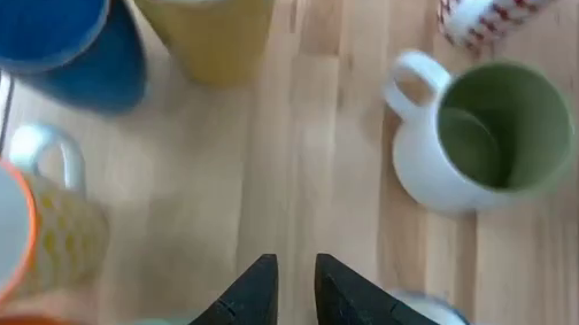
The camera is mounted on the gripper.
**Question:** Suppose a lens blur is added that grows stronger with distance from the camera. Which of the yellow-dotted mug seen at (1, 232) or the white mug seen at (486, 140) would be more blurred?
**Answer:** The white mug.

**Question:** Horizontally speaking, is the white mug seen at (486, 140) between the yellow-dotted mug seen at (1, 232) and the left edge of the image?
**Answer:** No.

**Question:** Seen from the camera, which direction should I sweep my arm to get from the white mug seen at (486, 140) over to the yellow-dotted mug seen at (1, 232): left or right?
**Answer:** Left.

